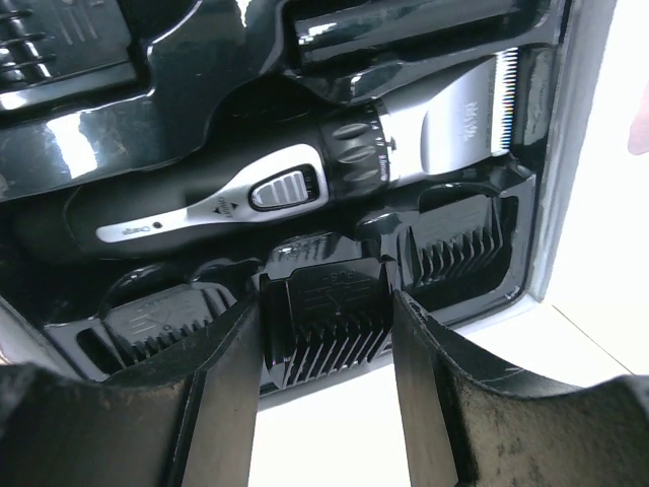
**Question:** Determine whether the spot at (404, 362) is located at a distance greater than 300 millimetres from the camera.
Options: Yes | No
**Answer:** No

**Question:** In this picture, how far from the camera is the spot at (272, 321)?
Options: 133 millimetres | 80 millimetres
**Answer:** 133 millimetres

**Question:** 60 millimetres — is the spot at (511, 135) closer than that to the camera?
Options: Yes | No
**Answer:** No

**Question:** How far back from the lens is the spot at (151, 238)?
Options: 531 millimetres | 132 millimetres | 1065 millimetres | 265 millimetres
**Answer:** 132 millimetres

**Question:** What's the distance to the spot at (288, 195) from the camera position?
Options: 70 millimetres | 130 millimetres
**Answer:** 130 millimetres

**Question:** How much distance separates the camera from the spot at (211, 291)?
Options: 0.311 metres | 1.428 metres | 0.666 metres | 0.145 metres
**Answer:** 0.145 metres

